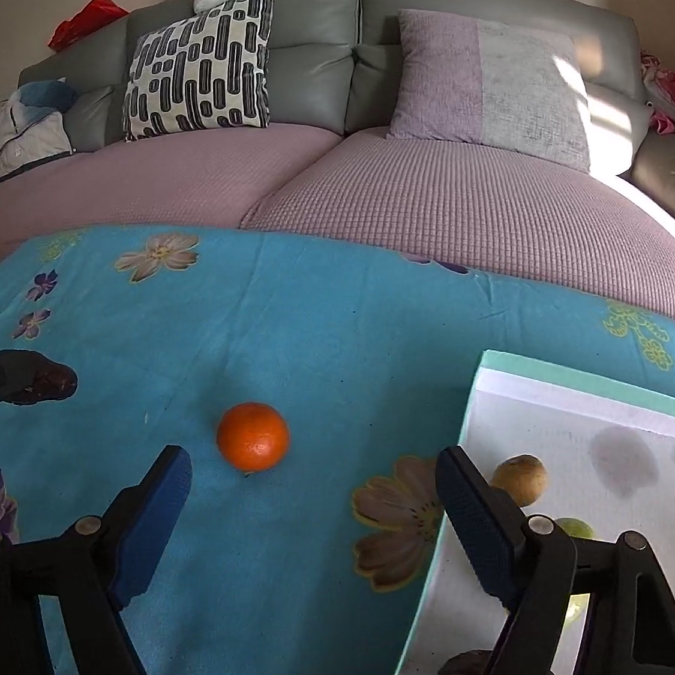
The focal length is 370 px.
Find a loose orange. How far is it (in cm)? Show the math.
Position in the image: (252, 435)
Edge pixels: (226, 410), (278, 462)
Size in the image = √((278 - 226)² + (462 - 410)²) = 74 px
Real size ≈ 3.5 cm
Depth = focal length × real size / size in the image = 370 × 3.5 / 74 = 17.5 cm
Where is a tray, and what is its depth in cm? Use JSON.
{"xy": [617, 395], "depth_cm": 15.9}
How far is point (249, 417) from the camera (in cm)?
17.1
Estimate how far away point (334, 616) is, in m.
0.125
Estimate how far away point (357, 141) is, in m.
0.595
